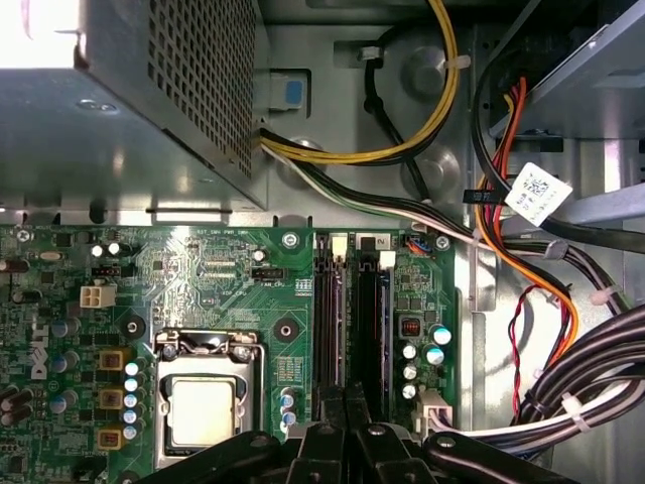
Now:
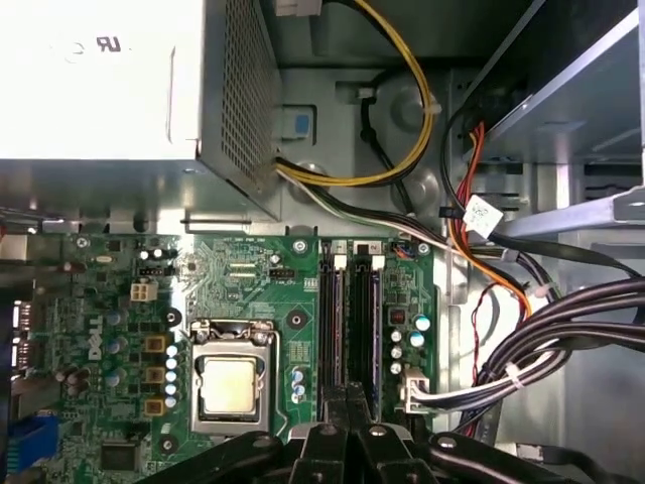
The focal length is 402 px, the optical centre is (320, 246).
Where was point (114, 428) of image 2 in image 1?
[61, 463]
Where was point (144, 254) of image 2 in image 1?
[97, 250]
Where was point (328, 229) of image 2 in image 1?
[325, 220]
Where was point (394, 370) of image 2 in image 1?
[407, 394]
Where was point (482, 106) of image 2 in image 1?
[529, 50]
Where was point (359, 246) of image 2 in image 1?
[363, 240]
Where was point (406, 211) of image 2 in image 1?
[421, 197]
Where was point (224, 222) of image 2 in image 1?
[198, 211]
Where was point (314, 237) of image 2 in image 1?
[308, 229]
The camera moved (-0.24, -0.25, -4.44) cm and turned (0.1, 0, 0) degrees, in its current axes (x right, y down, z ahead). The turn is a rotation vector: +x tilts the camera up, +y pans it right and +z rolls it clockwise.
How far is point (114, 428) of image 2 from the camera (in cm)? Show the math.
Same point in image 1: (61, 463)
Lens distortion: small
With the camera's turn undone = (61, 463) rotated by (-0.1, 0, 0) degrees = (61, 464)
Shift in x = 61 − 114 = -53 px
Pixels from centre = 61 − 320 = -259 px
Depth = (focal length × move right − pixels from centre × move ahead) ÷ shift = (402 × (-0.24) − (-259) × (-4.44)) ÷ (-53) = (-96.48 − 1149.96) ÷ (-53) = -1246.44 ÷ (-53) = 23.5 cm
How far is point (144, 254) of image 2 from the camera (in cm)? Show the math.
Same point in image 1: (97, 250)
Lens distortion: small
With the camera's turn undone = (97, 250) rotated by (-0.1, 0, 0) degrees = (97, 251)
Shift in x = 97 − 144 = -47 px
Pixels from centre = 97 − 320 = -223 px
Depth = (focal length × move right − pixels from centre × move ahead) ÷ shift = (402 × (-0.24) − (-223) × (-4.44)) ÷ (-47) = (-96.48 − 990.12) ÷ (-47) = -1086.6 ÷ (-47) = 23.1 cm
